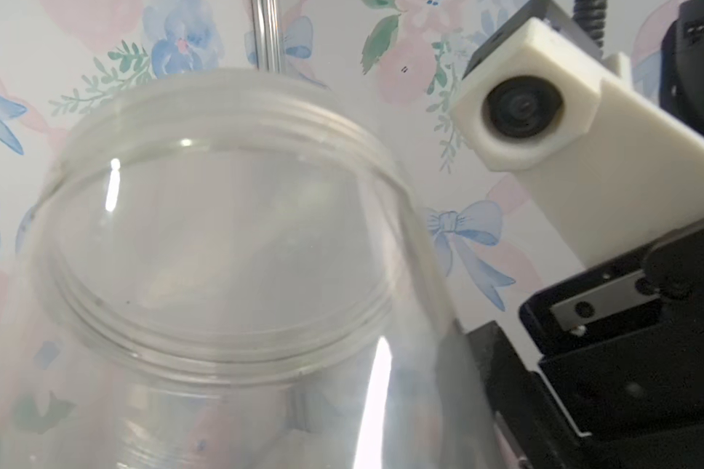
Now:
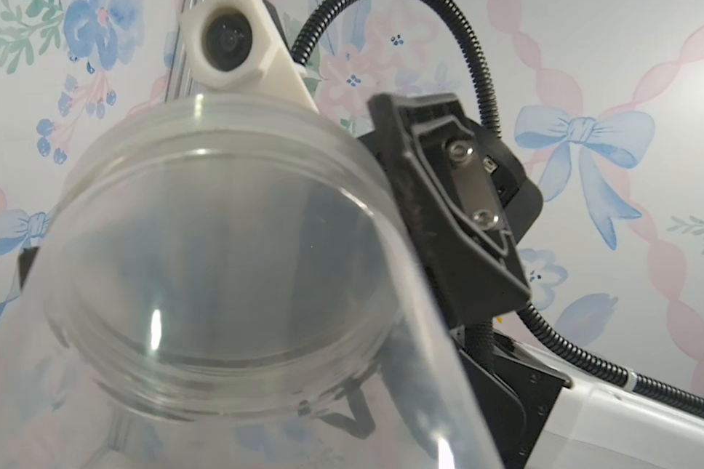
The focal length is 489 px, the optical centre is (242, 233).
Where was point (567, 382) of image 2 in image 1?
moved
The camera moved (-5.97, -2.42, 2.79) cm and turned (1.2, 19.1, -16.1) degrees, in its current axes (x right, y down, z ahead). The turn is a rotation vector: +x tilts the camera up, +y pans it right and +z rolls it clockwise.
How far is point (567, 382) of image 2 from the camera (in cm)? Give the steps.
In image 1: it moved, so can't triangulate
Depth ~ 24.1 cm
